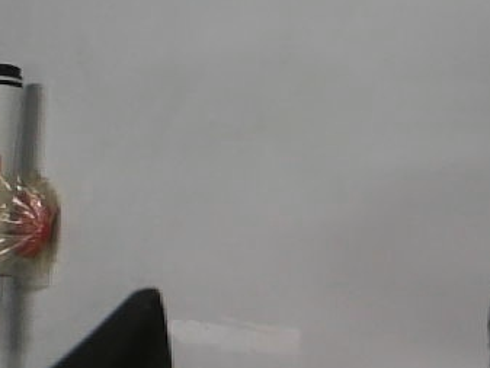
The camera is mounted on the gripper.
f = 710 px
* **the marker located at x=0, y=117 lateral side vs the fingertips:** Left
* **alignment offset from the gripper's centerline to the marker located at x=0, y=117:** 15 centimeters to the left, then 3 centimeters down
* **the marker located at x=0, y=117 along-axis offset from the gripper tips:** 21 centimeters
